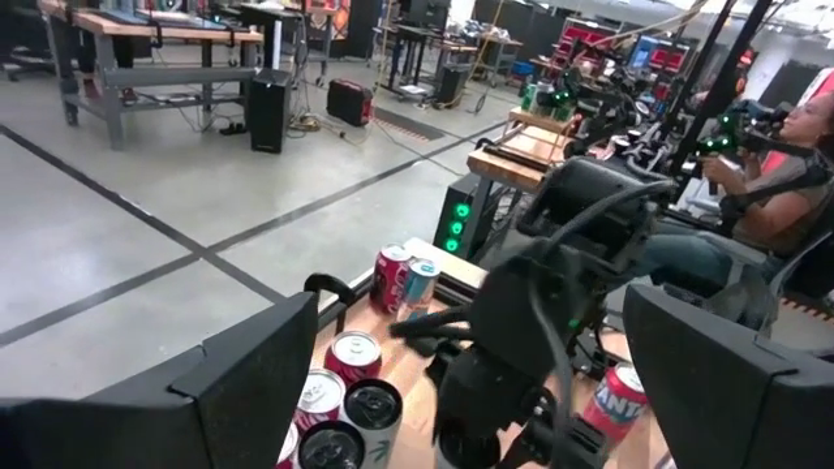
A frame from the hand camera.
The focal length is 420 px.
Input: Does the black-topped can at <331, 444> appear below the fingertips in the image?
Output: yes
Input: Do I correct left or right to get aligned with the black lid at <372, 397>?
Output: left
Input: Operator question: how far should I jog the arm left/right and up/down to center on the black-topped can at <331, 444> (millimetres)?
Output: left 81 and down 215
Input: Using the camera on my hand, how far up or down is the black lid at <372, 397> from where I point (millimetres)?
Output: down 213
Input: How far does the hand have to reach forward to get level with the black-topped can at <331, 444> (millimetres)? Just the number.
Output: 163
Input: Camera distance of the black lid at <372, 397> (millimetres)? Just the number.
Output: 384
